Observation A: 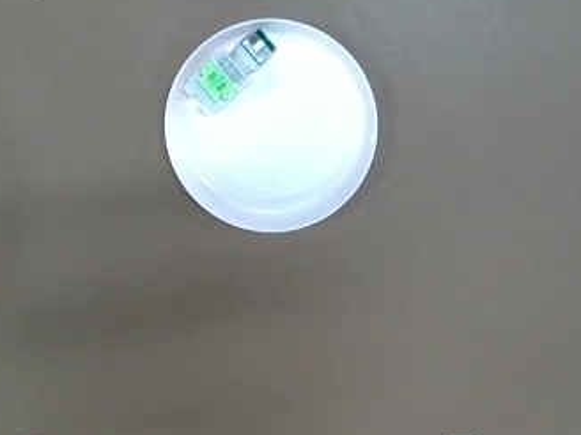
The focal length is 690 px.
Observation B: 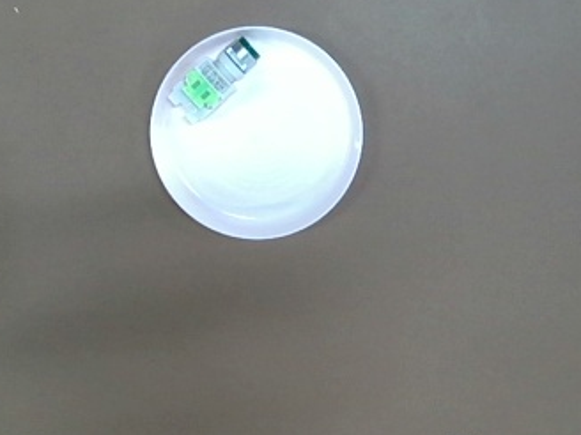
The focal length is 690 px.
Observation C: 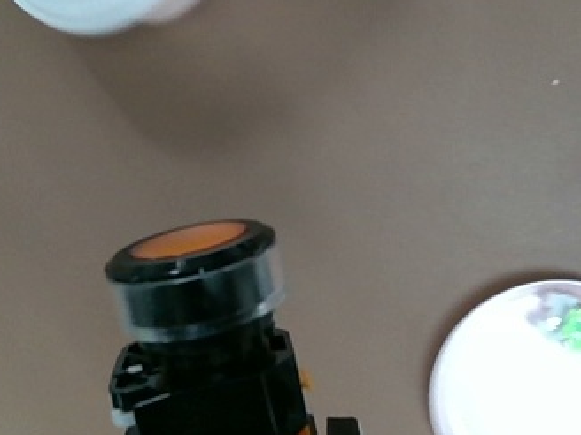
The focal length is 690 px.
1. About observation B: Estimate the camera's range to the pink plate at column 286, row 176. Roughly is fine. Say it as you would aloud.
Six hundred fourteen millimetres.
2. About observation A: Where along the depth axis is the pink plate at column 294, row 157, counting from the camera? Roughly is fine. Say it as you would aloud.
Six hundred twelve millimetres.
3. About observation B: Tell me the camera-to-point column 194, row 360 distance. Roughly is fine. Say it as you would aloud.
Six hundred fifty-three millimetres.
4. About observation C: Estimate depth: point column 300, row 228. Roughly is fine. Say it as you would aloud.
Five hundred forty-six millimetres.
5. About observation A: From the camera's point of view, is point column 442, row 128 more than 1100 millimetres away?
No.
